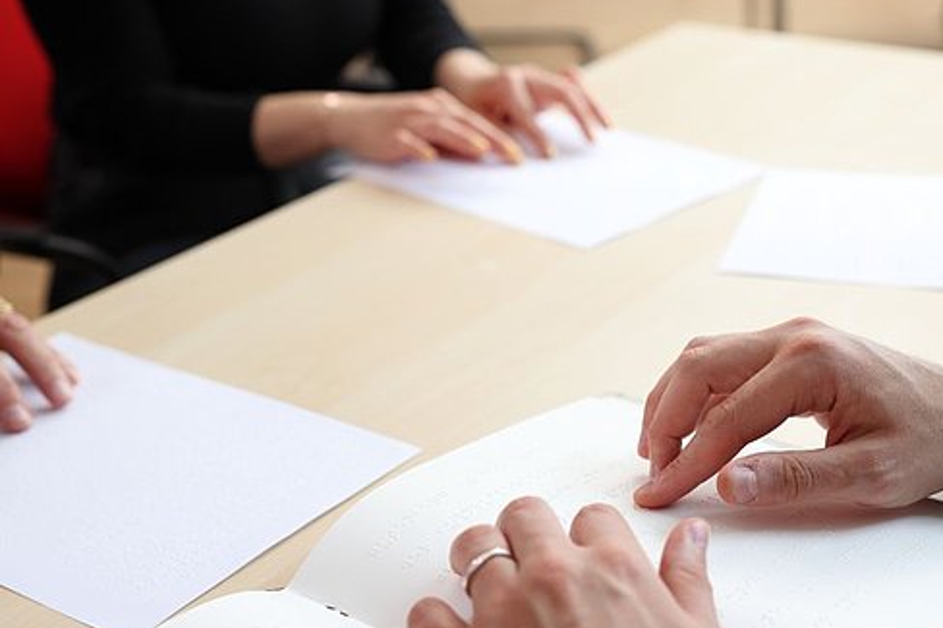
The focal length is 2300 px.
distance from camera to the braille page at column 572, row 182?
It's roughly 173 cm from the lens.
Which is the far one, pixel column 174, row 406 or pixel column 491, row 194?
Probably pixel column 491, row 194.
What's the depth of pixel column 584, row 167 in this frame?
The camera is 176 cm from pixel column 584, row 167.
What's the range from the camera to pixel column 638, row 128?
It's about 184 cm away.
